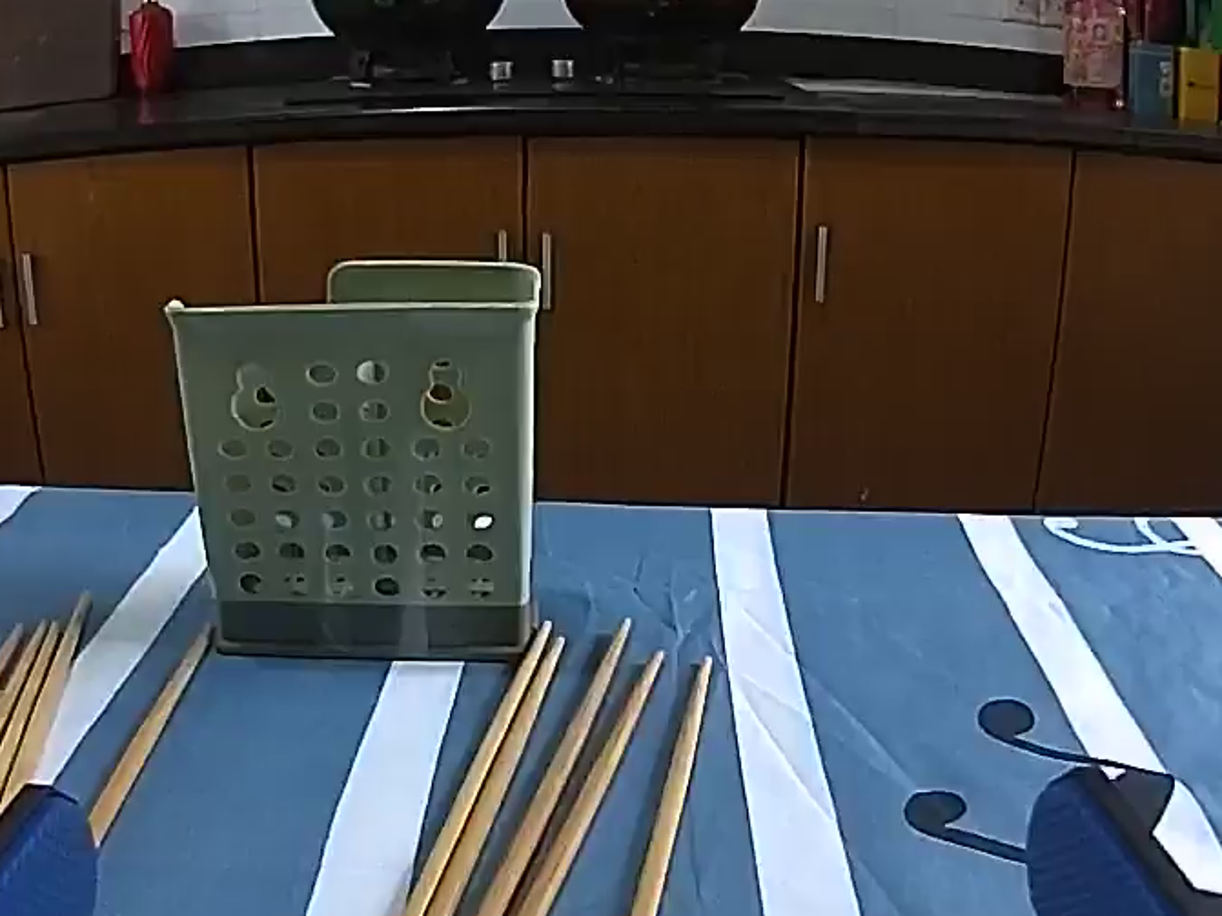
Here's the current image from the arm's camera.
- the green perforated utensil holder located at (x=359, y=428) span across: 129 millimeters.
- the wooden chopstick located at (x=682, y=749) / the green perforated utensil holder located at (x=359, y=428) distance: 162 millimeters.
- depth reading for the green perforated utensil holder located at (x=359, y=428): 404 millimeters.
